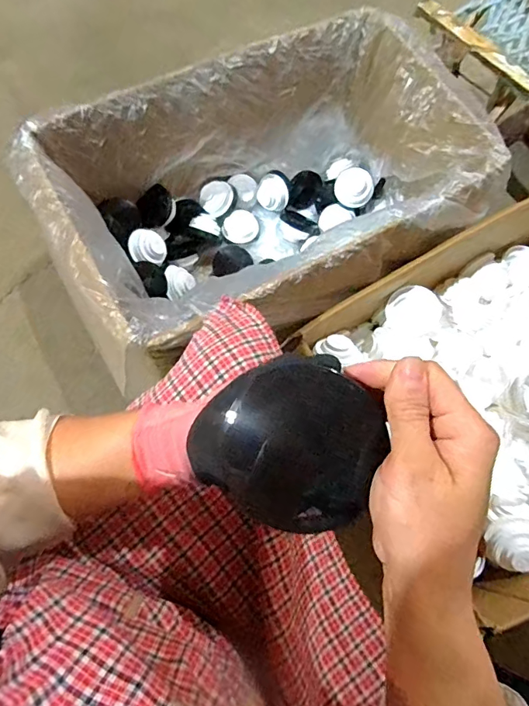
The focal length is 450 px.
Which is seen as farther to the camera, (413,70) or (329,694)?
(413,70)

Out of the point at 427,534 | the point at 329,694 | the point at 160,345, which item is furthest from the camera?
the point at 160,345

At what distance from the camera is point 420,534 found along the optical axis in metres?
0.205

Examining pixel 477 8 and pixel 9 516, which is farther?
pixel 477 8

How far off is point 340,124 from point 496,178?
1.261 feet

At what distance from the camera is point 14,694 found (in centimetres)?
20.5

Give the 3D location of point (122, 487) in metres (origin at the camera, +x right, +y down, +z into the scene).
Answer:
(-0.103, 0.097, 0.326)

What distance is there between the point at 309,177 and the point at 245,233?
203mm

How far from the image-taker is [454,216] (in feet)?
2.362

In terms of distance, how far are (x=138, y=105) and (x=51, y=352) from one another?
506 millimetres

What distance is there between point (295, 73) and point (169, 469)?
2.636 ft

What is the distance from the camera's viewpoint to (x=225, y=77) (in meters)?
0.791

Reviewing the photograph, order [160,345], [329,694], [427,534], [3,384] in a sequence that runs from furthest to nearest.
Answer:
1. [3,384]
2. [160,345]
3. [329,694]
4. [427,534]

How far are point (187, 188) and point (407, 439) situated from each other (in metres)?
0.886

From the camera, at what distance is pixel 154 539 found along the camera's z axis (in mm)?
418

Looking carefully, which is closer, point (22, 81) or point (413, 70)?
point (413, 70)

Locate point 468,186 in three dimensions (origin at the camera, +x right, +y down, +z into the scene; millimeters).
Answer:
(319, -261, 707)

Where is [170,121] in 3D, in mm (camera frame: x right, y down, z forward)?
(-163, -400, 779)

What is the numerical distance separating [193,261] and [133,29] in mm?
771

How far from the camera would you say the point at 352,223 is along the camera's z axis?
69.6 cm

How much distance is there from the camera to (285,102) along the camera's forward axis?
2.803 ft

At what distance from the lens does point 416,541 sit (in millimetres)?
205

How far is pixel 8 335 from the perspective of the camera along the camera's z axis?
949 mm
